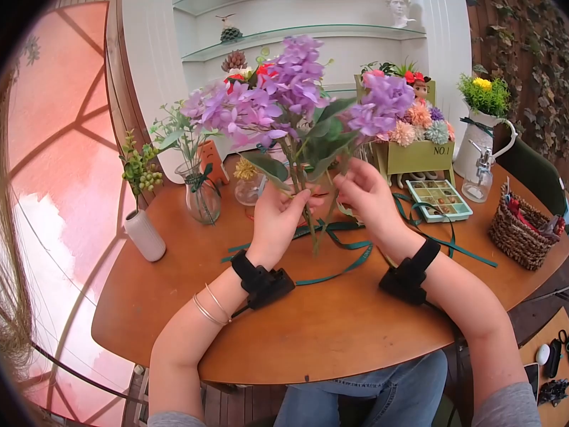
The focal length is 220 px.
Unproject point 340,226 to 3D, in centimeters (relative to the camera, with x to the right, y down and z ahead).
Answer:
(10.7, 2.5, 40.8)

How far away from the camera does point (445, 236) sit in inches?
13.08

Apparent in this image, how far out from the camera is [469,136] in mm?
405

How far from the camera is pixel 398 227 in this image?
0.733ft

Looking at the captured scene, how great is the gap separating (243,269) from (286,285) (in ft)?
0.269

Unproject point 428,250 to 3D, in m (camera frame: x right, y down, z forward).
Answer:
(0.165, 0.041, 0.208)

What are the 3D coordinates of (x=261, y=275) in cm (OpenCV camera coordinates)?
(-2.7, 7.1, 24.5)

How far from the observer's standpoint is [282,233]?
251 millimetres

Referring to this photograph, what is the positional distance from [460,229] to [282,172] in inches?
14.77

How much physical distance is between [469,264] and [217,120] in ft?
1.427

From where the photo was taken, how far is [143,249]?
1.211 ft

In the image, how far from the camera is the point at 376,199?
0.240 meters

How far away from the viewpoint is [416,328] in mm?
224

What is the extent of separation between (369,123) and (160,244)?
0.439m

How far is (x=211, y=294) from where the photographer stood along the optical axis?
23.2 centimetres

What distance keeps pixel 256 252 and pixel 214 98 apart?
6.94 inches

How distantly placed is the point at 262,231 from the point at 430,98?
535 millimetres

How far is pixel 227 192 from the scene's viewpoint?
60.8 cm
